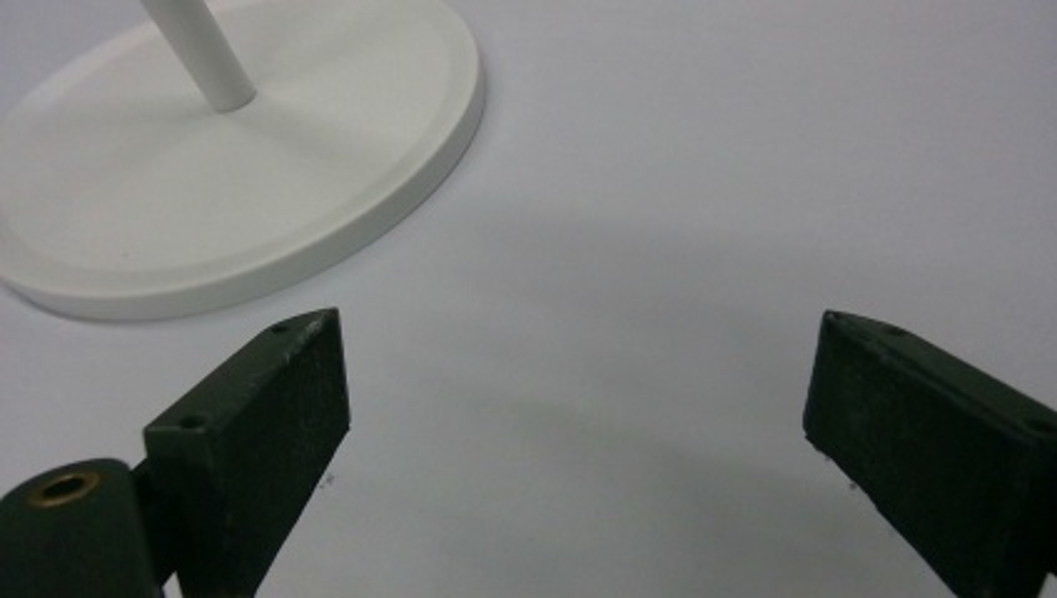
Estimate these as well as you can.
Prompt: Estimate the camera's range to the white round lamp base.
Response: 0.191 m

